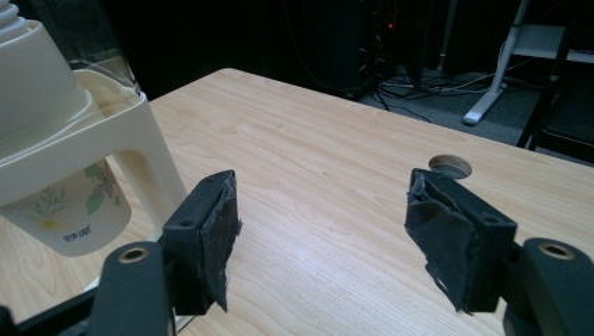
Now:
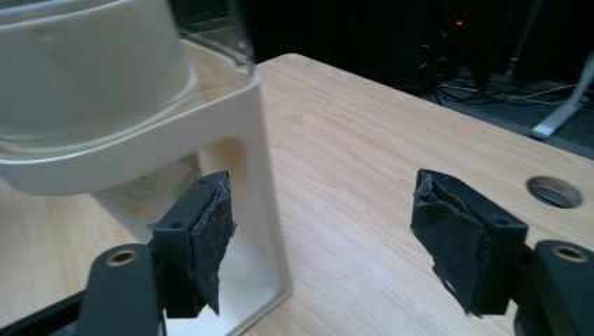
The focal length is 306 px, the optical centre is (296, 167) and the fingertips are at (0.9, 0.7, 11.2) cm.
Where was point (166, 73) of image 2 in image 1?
[61, 98]
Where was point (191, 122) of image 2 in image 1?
[88, 137]
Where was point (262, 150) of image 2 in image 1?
[163, 159]
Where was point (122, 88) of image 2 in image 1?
[19, 114]
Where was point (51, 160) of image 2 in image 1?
out of view
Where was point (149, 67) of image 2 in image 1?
[43, 95]
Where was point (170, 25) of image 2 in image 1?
[61, 60]
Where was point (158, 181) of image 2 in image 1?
[66, 195]
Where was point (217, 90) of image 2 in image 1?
[114, 107]
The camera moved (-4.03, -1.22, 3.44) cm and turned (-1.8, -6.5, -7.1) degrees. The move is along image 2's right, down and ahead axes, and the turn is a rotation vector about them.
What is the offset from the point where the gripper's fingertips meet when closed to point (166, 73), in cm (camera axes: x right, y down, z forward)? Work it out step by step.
In image 1: (61, 98)
Lens distortion: small
With the camera's turn undone = (61, 98) rotated by (1.8, 6.5, 7.1) degrees = (120, 69)
Parallax in x = 120 − 166 = -46 px
Pixels from centre = 120 − 296 = -176 px
Depth = (focal length × move right − pixels from centre × move ahead) ÷ parallax = (306 × (-4.03) − (-176) × 3.44) ÷ (-46) = (-1233.18 − (-605.44)) ÷ (-46) = -627.74 ÷ (-46) = 13.6 cm
Right of the camera = (x − centre x) × depth ÷ focal length = (166 − 296) × 13.6 ÷ 306 = -5.8 cm
Down from the camera = (y − centre y) × depth ÷ focal length = (73 − 167) × 13.6 ÷ 306 = -4.2 cm
From the fingertips = (right, down, depth) − fingertips = (-5.8, -4.2, 13.6) − (0.9, 0.7, 11.2) = (-6.7, -4.9, 2.4) cm
Between the fingers? no
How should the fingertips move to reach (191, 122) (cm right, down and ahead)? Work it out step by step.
In image 1: (88, 137)
Lens distortion: small
With the camera's turn undone = (88, 137) rotated by (1.8, 6.5, 7.1) degrees = (140, 108)
Parallax in x = 140 − 191 = -51 px
Pixels from centre = 140 − 296 = -156 px
Depth = (focal length × move right − pixels from centre × move ahead) ÷ parallax = (306 × (-4.03) − (-156) × 3.44) ÷ (-51) = (-1233.18 − (-536.64)) ÷ (-51) = -696.54 ÷ (-51) = 13.7 cm
Right of the camera = (x − centre x) × depth ÷ focal length = (191 − 296) × 13.7 ÷ 306 = -4.7 cm
Down from the camera = (y − centre y) × depth ÷ focal length = (122 − 167) × 13.7 ÷ 306 = -2.0 cm
From the fingertips = (right, down, depth) − fingertips = (-4.7, -2.0, 13.7) − (0.9, 0.7, 11.2) = (-5.6, -2.7, 2.5) cm
Between the fingers? no
